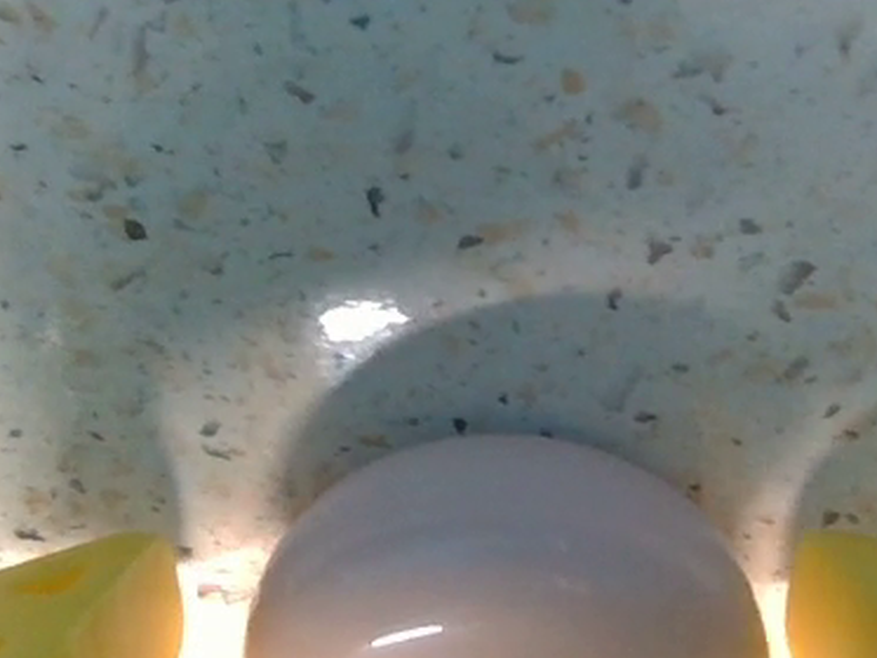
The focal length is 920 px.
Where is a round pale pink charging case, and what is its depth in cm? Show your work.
Pixel: (494, 609)
Opposite edges: (252, 613), (758, 613)
Size in pixels = 758 − 252 = 506 px
True size ≈ 4.4 cm
Distance from the camera = focal length × true size ÷ size in pixels = 920 × 4.4 ÷ 506 = 8.0 cm
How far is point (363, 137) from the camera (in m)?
0.077
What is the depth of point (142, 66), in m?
0.075
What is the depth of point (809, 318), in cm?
8.3
